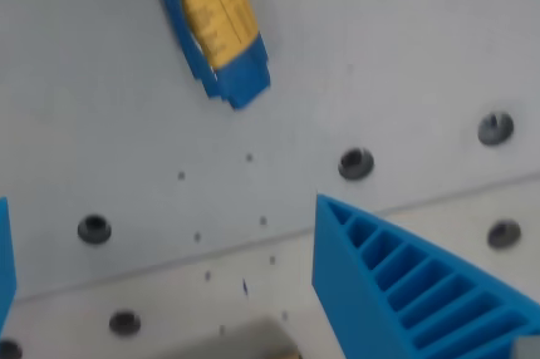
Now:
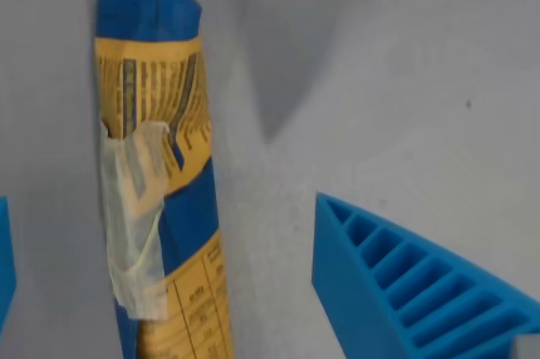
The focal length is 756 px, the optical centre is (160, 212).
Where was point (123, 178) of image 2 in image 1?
out of view
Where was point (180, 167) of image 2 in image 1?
out of view
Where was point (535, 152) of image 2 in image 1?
out of view
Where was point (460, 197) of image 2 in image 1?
out of view
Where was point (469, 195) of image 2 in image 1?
out of view
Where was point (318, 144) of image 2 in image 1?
out of view
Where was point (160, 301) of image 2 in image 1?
out of view
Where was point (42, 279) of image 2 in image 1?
[108, 5]
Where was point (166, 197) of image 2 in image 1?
out of view
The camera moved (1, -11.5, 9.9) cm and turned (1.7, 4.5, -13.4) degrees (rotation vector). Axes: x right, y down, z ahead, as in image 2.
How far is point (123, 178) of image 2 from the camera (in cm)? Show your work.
In image 1: out of view, so can't triangulate
Estimated depth ≈ 20.4 cm
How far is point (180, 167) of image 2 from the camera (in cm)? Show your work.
In image 1: out of view, so can't triangulate
Estimated depth ≈ 21.5 cm
